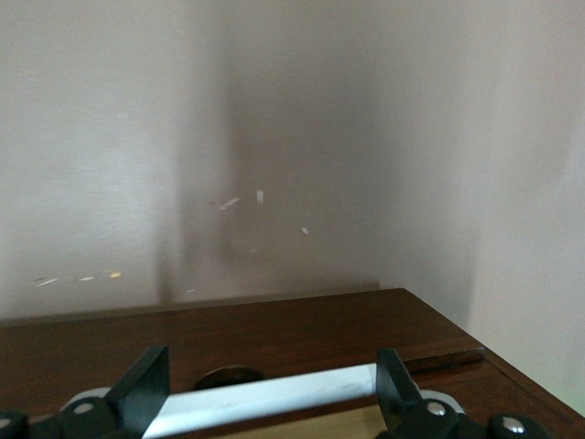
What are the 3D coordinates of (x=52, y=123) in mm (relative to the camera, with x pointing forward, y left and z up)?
(233, 161, 67)

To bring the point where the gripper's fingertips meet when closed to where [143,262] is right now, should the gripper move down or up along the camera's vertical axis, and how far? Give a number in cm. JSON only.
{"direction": "up", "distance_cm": 3.3}

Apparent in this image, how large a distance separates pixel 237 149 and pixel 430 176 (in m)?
0.172

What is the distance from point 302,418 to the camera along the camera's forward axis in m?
0.170

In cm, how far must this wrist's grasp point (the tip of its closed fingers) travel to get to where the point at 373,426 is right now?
5.8

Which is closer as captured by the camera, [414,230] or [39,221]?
[39,221]

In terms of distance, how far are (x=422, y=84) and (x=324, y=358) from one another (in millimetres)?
232

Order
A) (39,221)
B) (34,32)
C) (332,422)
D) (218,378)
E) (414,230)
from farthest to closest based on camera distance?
1. (414,230)
2. (39,221)
3. (34,32)
4. (218,378)
5. (332,422)

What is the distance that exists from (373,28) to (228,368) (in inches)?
10.47

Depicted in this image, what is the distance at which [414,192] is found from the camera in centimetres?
31.6

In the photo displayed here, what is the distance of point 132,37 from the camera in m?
0.234

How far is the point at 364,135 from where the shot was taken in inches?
11.50

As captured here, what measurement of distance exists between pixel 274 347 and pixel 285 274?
0.082 metres

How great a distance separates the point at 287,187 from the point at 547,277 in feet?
1.011

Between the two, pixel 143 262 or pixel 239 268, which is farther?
pixel 239 268

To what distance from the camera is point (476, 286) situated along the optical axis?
35.7 centimetres

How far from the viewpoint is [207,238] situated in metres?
0.276

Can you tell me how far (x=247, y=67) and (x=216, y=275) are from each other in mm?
161

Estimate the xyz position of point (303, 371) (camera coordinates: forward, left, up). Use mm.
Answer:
(204, -5, -86)

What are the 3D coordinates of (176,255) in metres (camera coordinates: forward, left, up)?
(0.273, 0.092, -0.025)

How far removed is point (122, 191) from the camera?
25.4 centimetres

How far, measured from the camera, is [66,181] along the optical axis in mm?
243

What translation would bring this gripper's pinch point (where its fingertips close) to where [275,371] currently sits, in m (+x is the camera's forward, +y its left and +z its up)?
(0.039, 0.001, -0.023)

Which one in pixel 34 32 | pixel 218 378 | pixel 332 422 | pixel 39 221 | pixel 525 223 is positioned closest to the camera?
pixel 332 422

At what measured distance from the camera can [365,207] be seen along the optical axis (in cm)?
30.6

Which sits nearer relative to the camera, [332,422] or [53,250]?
[332,422]

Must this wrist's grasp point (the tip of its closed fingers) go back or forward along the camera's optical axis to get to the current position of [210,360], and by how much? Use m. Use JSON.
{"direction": "forward", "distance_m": 0.047}
